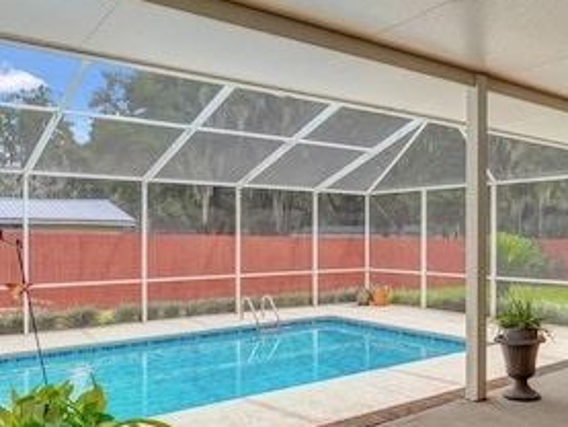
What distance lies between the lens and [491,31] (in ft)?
12.6

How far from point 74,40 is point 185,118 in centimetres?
420

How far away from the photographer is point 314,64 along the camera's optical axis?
4.58 metres

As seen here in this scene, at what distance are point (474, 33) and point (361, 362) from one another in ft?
18.7

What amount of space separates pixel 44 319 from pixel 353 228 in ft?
19.4

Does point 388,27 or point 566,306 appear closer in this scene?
point 388,27

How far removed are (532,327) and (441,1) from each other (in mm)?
2716

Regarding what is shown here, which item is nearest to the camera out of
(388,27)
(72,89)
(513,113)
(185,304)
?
(388,27)

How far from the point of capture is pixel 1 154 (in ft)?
29.3

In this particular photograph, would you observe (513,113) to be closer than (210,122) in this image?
Yes

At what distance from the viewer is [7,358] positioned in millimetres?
8359

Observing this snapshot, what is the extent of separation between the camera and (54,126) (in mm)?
8262

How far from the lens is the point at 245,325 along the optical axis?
34.0 ft

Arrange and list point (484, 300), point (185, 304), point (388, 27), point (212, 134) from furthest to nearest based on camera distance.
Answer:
point (185, 304)
point (212, 134)
point (484, 300)
point (388, 27)

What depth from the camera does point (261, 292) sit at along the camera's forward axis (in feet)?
38.8

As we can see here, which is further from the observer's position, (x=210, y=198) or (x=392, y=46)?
(x=210, y=198)

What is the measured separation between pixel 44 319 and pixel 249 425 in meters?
5.97

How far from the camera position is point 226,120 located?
8.80m

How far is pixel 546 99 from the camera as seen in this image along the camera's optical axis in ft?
17.7

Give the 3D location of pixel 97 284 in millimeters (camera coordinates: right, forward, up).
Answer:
(-2802, 10501, -1130)

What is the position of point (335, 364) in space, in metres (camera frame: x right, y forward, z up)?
(0.76, 8.46, -2.08)

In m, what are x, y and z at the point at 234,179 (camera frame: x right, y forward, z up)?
(-0.74, 10.99, 0.57)

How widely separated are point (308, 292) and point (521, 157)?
4.94 metres
